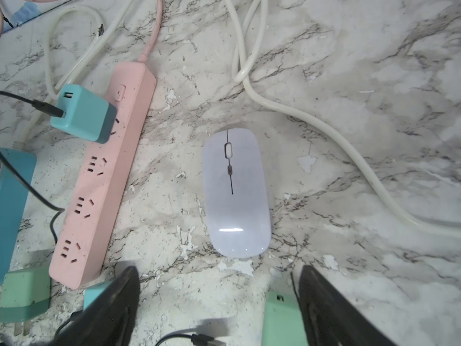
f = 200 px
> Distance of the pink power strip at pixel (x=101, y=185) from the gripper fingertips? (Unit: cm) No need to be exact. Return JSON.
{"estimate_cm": 16}
